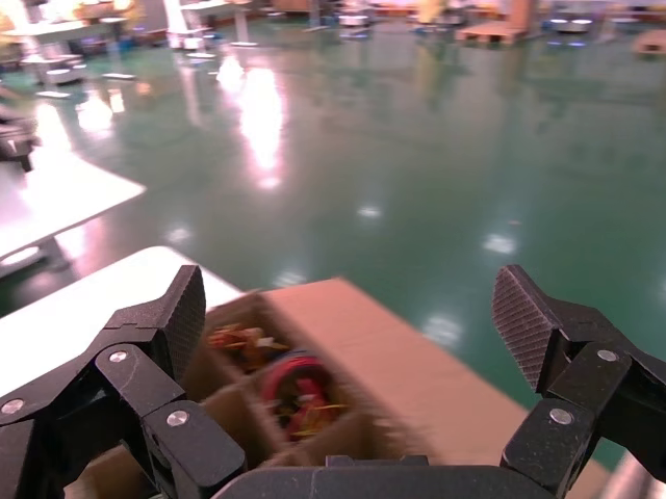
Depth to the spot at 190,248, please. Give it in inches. 81.9
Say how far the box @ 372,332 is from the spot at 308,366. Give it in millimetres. 104
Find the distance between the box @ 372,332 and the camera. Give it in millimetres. 522
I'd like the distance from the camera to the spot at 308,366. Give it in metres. 0.446
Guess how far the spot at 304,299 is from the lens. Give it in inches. 22.1
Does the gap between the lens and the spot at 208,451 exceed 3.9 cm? yes
